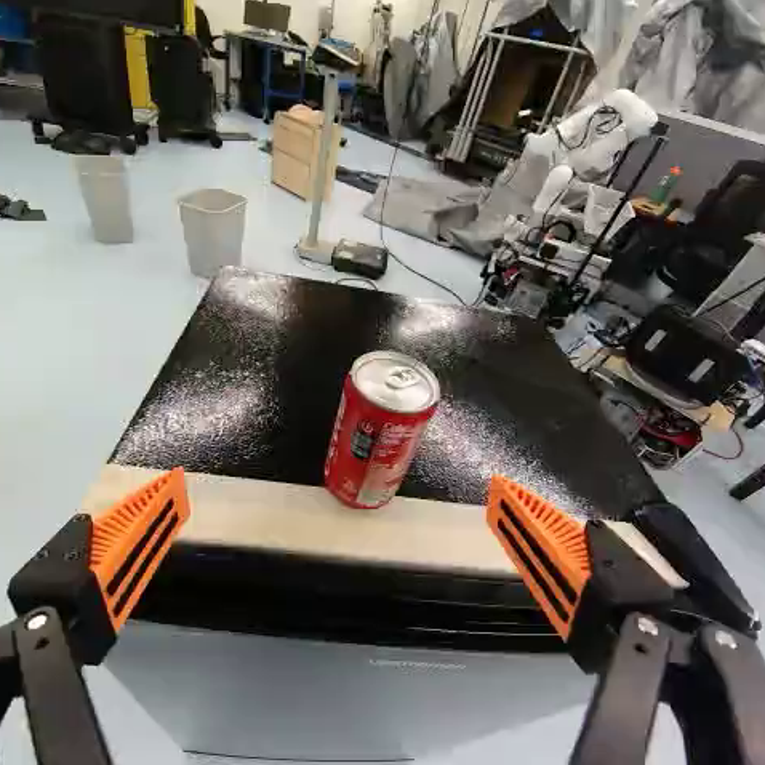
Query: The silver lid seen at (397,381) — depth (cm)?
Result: Looks like 23.7 centimetres.
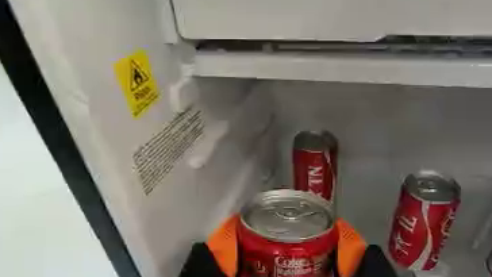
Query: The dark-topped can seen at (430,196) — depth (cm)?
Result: Looks like 32.9 centimetres.
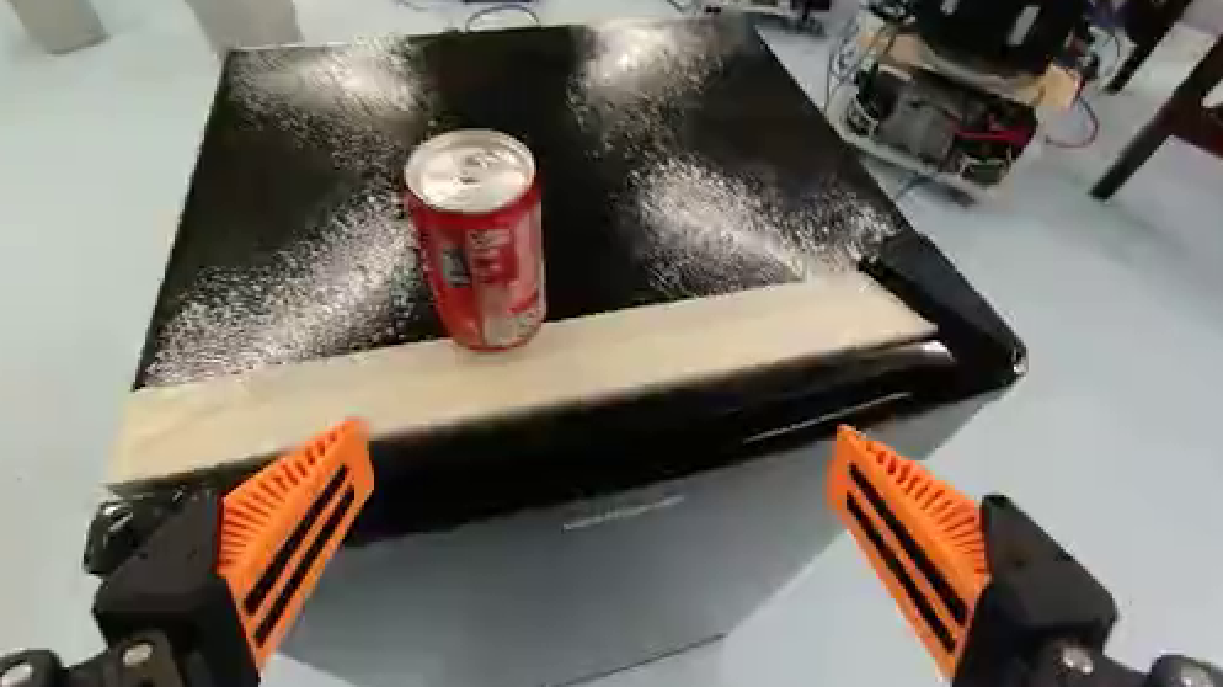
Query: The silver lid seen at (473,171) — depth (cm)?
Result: Looks like 25.9 centimetres.
